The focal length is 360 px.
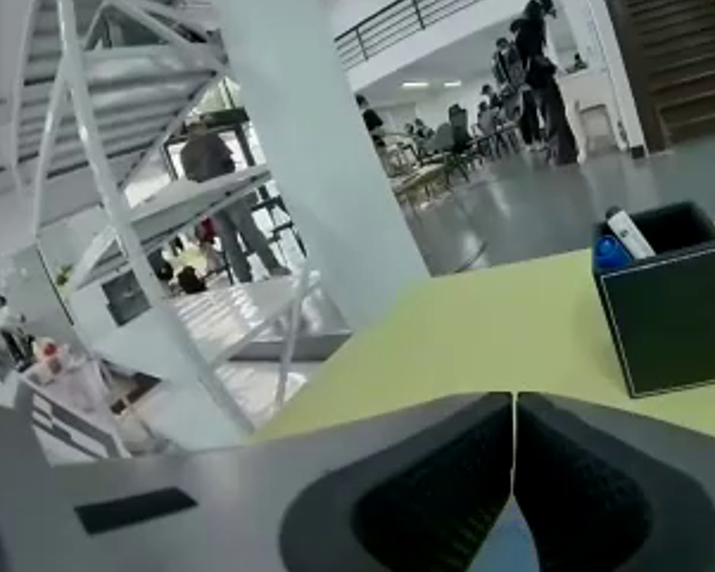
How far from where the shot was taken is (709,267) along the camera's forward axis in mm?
141

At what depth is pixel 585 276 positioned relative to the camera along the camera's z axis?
384 millimetres

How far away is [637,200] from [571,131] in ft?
5.04

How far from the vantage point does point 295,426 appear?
1.473 feet

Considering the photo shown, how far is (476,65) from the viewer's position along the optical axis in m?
5.33

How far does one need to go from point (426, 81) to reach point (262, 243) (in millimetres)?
4344

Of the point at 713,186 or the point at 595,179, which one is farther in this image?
the point at 595,179

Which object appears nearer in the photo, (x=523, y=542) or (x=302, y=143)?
(x=523, y=542)

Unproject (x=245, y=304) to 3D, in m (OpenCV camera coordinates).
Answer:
(-0.417, 0.075, 1.451)

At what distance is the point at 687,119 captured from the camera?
64.62 inches

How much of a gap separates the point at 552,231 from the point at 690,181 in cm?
78.8

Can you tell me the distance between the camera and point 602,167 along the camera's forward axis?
2097 mm

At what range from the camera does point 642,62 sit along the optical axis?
60.19 inches

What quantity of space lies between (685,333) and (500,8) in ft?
21.74

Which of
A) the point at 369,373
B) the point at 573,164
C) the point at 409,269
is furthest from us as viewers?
the point at 573,164

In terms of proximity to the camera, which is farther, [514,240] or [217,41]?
[514,240]

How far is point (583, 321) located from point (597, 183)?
6.746 ft

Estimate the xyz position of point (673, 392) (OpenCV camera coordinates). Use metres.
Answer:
(0.213, 0.091, 0.191)

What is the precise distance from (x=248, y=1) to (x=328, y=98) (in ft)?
1.24

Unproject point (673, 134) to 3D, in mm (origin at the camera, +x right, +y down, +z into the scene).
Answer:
(2155, -1047, 1694)

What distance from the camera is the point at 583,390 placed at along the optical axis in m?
0.25

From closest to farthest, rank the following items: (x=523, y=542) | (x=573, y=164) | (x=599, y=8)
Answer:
1. (x=523, y=542)
2. (x=599, y=8)
3. (x=573, y=164)

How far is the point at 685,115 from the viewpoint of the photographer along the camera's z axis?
1669mm
